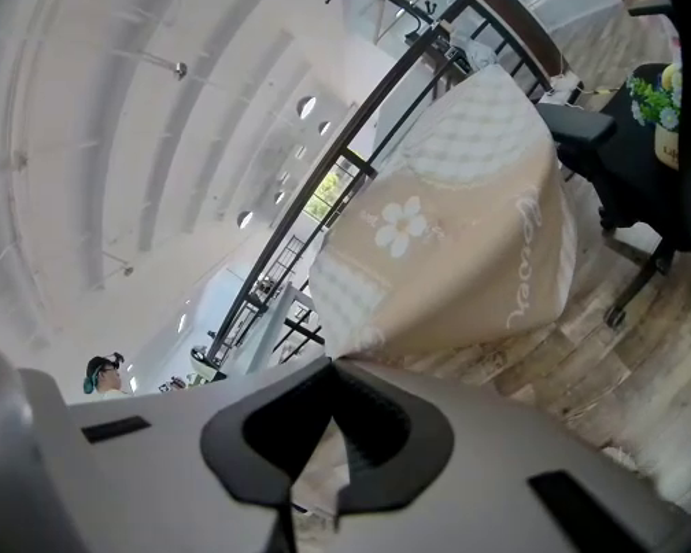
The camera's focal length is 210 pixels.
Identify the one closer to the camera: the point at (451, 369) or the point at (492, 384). the point at (492, 384)
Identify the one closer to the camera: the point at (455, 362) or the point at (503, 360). the point at (503, 360)
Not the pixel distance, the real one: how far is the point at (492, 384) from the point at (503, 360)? 102 millimeters
